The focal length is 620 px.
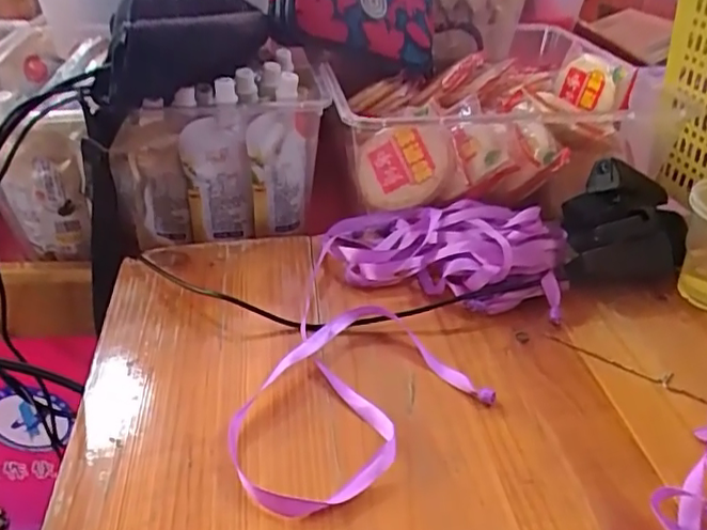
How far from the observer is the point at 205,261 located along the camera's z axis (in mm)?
486

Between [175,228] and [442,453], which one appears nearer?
[442,453]

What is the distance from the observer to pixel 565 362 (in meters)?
0.39

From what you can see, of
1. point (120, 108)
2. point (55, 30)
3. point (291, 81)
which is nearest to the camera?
point (120, 108)

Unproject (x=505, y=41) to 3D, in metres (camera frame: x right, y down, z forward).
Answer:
(0.220, -0.323, 0.901)

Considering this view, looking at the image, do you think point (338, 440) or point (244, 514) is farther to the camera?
point (338, 440)

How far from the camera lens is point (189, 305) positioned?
435 millimetres

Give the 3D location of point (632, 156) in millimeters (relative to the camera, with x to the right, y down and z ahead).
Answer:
(269, -105, 602)

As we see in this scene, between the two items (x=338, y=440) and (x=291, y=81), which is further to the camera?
(x=291, y=81)

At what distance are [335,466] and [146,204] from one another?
0.31 meters

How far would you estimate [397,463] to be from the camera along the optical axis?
0.32m

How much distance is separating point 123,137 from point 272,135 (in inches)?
4.81

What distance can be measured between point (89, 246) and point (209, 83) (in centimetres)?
17.3

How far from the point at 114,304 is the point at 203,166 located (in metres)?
0.14

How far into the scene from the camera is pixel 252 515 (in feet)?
0.98

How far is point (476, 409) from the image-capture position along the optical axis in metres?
0.35

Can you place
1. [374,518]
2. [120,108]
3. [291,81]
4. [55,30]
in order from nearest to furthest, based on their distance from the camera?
[374,518] < [120,108] < [291,81] < [55,30]

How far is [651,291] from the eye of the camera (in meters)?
0.46

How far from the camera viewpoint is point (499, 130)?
0.55 meters

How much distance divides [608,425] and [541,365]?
0.06 metres

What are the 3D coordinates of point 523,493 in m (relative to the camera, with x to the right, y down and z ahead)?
(0.085, 0.114, 0.311)

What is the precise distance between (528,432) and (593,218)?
0.682ft

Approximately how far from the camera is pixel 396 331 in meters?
0.42
